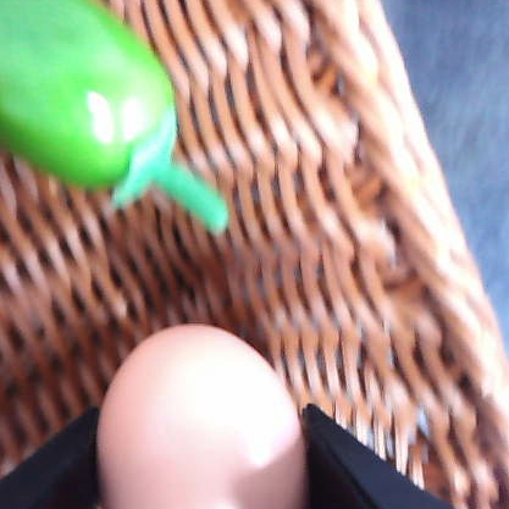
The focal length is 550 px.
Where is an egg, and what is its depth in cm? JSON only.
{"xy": [202, 455], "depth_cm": 9.2}
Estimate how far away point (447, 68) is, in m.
0.185
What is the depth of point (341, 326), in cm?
12.3
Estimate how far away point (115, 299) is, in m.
0.133
